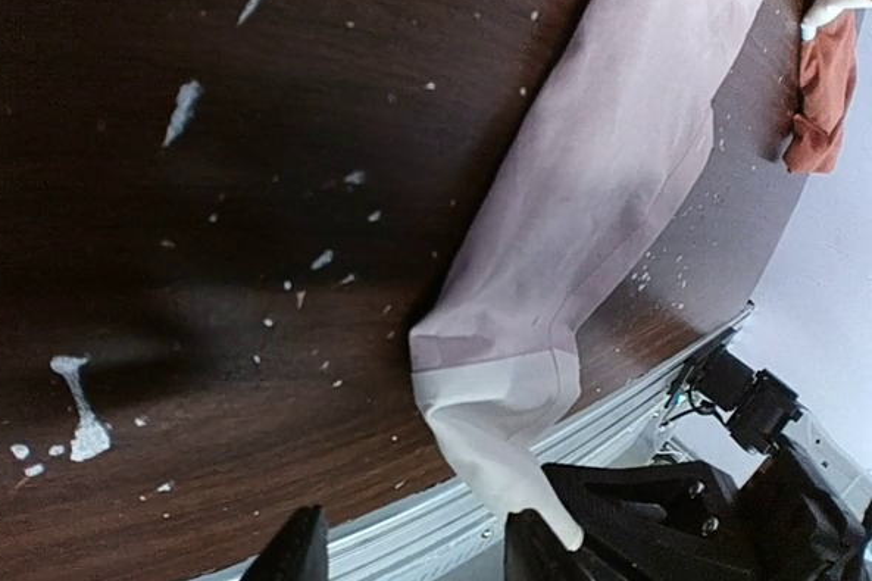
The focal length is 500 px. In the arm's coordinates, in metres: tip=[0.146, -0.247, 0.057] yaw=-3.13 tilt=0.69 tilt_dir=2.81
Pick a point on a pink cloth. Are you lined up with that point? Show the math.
Pink cloth: at (612, 146)
Where the gripper would land if lowered straight down: (301, 384)
Error right in the picture ≈ 0.107 m
Error up in the picture ≈ 0.043 m
Picture right, in the arm's axes = (cos(yaw), sin(yaw)) = (cos(-3.13), sin(-3.13)) = (-1.000, -0.012)
Picture up, in the arm's axes = (-sin(yaw), cos(yaw)) = (0.012, -1.000)
Move = error right × picture right + error up × picture up = 0.107 × (-1.000, -0.012) + 0.043 × (0.012, -1.000) = (-0.106, -0.044) m
Target = tip + move = (0.146, -0.247) + (-0.106, -0.044) = (0.040, -0.291) m
Distance to move = √((-0.106)² + (-0.044)²) = 0.115 m
Lined up (within 0.02 m)? 0.115 ≥ 0.02, so no
